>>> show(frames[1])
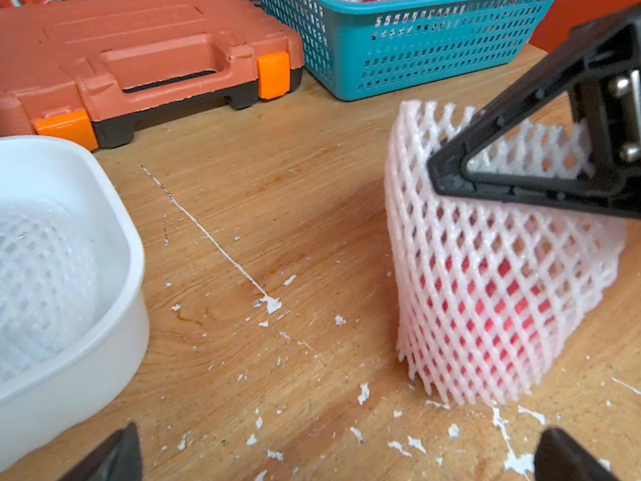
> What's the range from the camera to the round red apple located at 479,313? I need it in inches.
Roughly 7.1 inches.
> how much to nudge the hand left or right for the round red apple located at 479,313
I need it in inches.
2.5 inches to the right.
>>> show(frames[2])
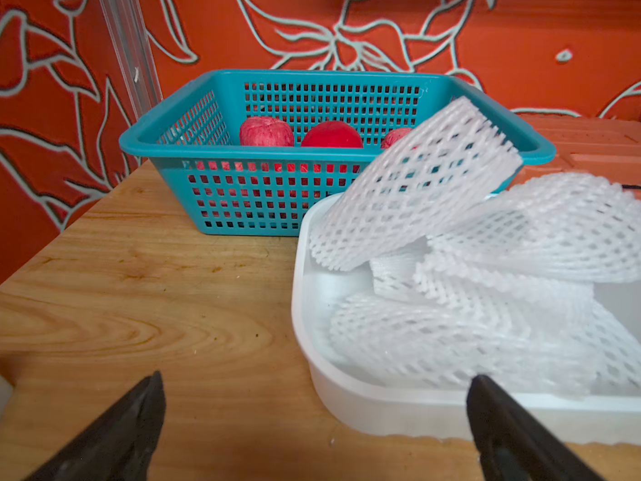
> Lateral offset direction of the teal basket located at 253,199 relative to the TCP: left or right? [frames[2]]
Left.
